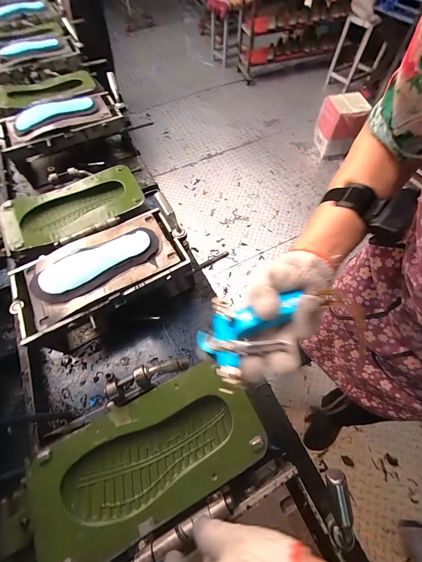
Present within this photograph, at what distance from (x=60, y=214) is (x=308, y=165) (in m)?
2.02

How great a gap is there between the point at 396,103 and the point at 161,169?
219.4 centimetres

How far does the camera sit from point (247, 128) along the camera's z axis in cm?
248.4

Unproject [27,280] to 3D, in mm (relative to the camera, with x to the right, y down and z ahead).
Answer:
(-418, 0, 539)

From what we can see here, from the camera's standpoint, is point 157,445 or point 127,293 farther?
point 127,293

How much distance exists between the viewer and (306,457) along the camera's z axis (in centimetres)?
48.4

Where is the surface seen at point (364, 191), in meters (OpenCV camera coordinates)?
(0.195, -0.114, 0.299)

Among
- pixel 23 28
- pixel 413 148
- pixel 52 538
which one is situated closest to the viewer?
pixel 413 148

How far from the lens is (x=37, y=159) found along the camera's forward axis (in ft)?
3.16

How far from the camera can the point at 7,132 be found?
0.86 metres

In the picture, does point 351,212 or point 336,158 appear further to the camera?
point 336,158

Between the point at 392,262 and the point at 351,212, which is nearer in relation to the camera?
the point at 351,212

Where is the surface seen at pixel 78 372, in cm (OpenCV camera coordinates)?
(-33.3, 22.9, 59.3)

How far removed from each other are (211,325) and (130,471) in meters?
0.35

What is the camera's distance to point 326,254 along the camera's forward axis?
0.30m

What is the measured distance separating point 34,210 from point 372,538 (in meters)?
1.66

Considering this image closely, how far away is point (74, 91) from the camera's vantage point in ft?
3.28

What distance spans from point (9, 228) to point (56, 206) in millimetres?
127

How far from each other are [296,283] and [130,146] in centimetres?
109.8

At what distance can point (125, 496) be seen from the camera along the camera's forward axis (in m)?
0.37

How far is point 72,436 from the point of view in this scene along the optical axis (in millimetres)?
380

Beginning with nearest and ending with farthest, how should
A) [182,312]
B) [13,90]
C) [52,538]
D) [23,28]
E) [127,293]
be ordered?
[52,538]
[127,293]
[182,312]
[13,90]
[23,28]

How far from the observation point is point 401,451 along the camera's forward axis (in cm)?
106.2
